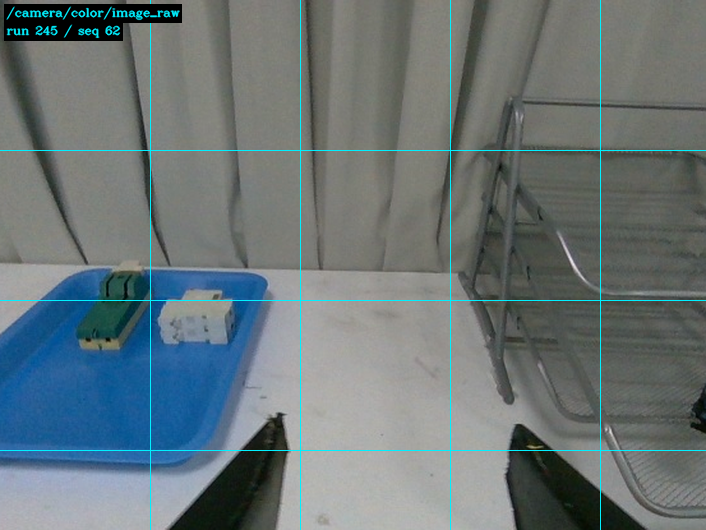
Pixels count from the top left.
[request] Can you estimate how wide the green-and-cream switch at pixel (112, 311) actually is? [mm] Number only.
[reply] 53
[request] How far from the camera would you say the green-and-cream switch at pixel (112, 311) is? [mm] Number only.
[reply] 584
